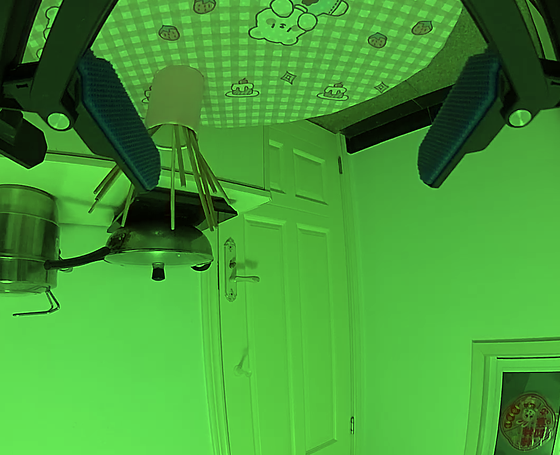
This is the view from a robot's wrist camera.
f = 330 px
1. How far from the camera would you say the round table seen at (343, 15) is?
0.35m, roughly.
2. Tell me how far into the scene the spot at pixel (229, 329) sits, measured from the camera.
It's about 1.25m away.
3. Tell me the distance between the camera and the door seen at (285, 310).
Roughly 1.47m.
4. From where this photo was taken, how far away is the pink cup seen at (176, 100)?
It's roughly 0.41m from the lens.
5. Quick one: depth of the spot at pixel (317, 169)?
About 1.83m from the camera.
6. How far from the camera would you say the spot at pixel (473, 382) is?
I'd estimate 1.26m.
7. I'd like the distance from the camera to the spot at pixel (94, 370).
Depth: 0.87m.
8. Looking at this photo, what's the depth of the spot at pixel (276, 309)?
About 1.44m.
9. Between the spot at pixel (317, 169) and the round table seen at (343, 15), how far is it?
It's about 1.49m.
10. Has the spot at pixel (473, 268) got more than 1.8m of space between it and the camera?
no
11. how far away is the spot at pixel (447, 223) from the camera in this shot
Roughly 1.51m from the viewpoint.
